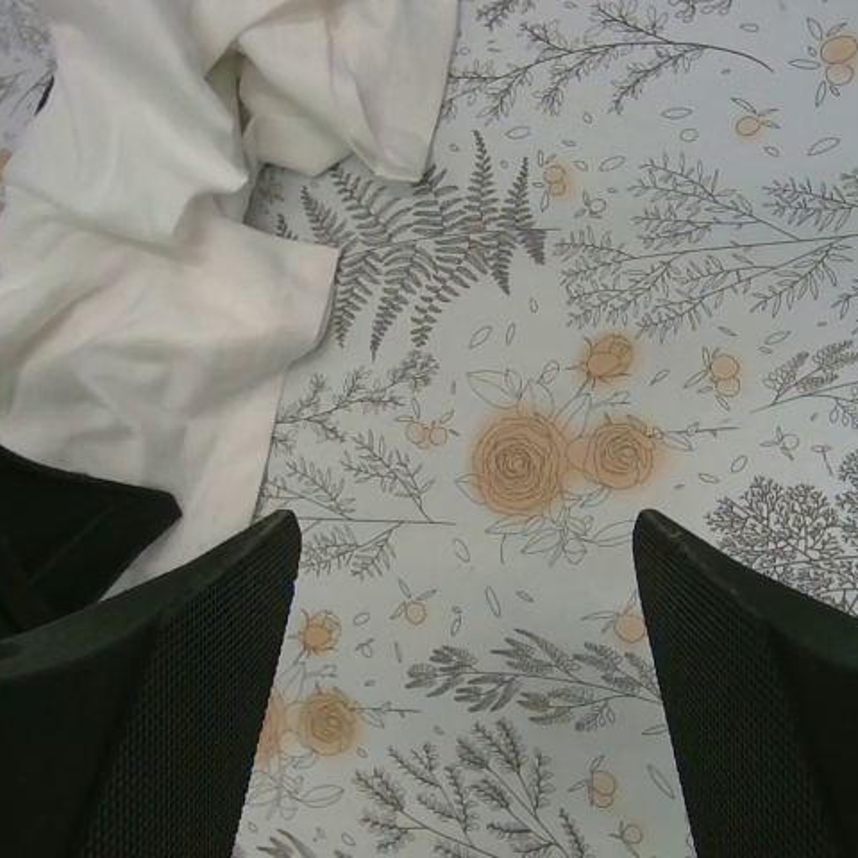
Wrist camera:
Estimate the left/right move needed to align the gripper with the cloth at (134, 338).
Probably 5.8 inches left.
distance from camera to the cloth?
12.1 inches or so.
